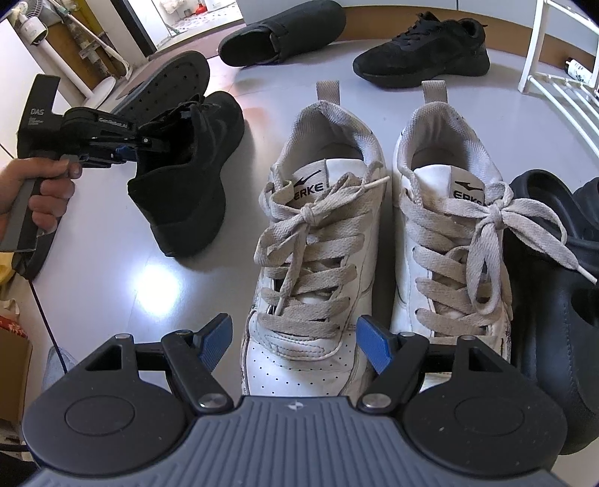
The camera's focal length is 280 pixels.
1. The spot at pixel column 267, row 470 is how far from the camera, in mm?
37 mm.
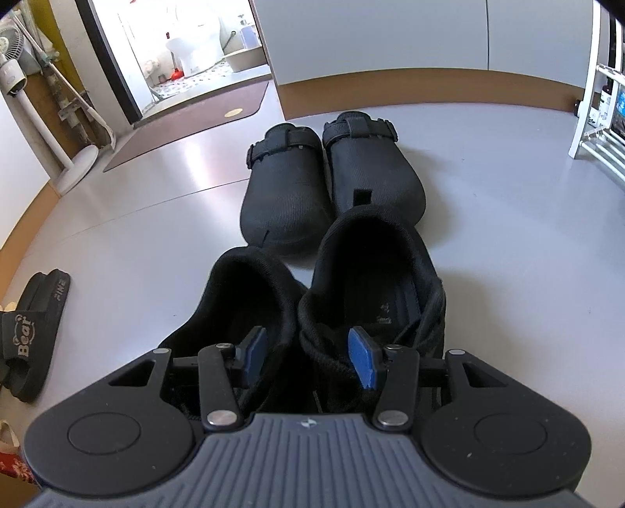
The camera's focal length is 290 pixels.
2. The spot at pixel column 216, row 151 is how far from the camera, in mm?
595 mm.
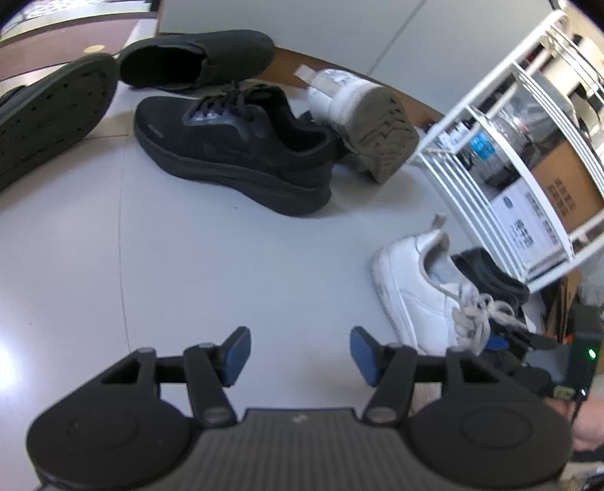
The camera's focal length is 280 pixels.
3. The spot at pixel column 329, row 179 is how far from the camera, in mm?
342 mm.
